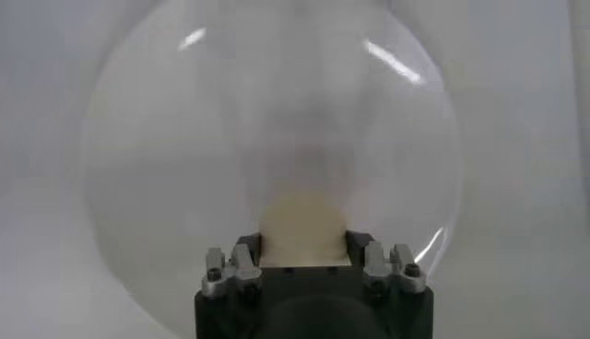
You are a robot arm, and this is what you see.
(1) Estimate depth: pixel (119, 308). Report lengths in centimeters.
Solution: about 25.8 cm
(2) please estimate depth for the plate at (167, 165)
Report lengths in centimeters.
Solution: about 26.0 cm
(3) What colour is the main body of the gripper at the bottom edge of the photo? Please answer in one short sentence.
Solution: The main body of the gripper is black.
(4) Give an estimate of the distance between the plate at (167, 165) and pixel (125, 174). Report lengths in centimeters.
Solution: about 3.3 cm
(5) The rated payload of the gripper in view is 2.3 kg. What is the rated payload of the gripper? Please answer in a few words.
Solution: 2.3 kg
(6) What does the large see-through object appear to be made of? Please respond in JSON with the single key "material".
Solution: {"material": "clear glass or plastic"}
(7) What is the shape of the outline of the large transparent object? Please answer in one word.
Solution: Circular
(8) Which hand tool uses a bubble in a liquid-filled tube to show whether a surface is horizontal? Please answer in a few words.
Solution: A spirit level
